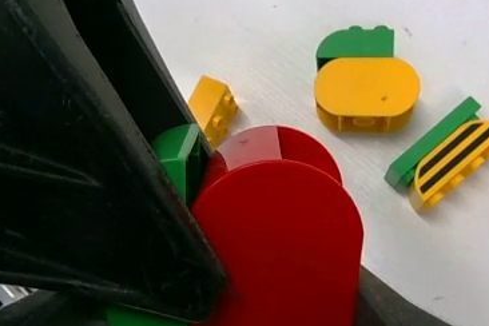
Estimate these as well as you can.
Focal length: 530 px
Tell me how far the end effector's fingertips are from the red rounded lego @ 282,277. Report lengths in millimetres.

About 38 mm.

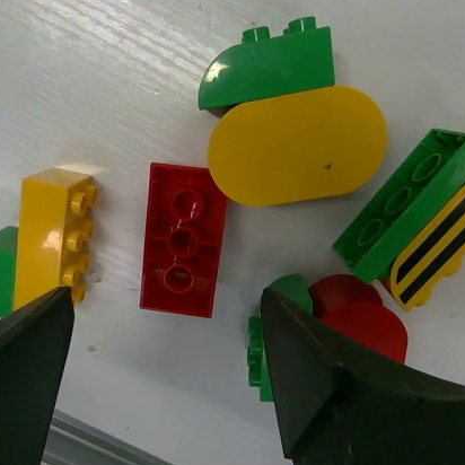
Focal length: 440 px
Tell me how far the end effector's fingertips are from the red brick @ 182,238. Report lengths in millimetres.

About 40 mm.

